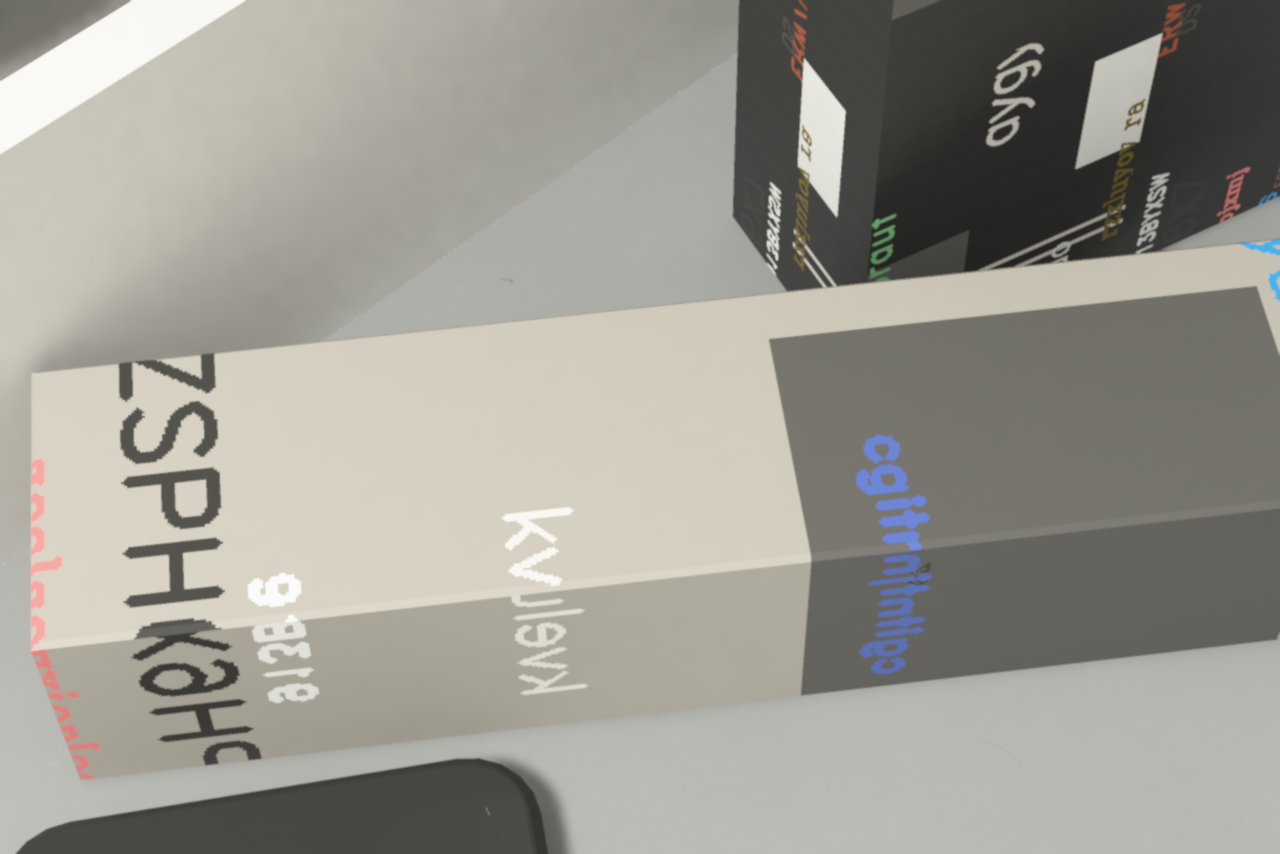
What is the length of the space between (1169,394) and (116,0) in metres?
0.192

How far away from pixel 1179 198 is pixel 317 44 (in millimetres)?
134

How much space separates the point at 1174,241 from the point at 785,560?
107 mm

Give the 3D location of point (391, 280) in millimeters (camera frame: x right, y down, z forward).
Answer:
(-38, -22, 410)

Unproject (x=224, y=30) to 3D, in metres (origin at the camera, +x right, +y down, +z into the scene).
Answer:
(-0.053, -0.051, 0.346)

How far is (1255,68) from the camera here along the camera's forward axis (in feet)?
1.274

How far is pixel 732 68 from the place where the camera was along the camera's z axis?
438 millimetres

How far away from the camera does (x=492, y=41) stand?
389mm

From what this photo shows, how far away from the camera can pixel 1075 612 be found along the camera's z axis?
0.361m

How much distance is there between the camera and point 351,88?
0.373m

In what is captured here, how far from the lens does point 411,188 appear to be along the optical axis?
398 mm

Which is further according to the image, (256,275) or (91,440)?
(256,275)

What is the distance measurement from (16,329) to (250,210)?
38 millimetres

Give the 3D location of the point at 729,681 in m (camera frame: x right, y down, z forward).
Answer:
(0.012, 0.035, 0.364)

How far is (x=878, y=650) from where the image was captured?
0.363 meters

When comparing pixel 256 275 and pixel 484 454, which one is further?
pixel 256 275

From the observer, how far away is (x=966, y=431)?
1.156 ft

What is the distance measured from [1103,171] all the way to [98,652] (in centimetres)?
15.9

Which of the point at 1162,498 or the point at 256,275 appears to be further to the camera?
the point at 256,275

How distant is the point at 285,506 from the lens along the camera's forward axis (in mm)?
347
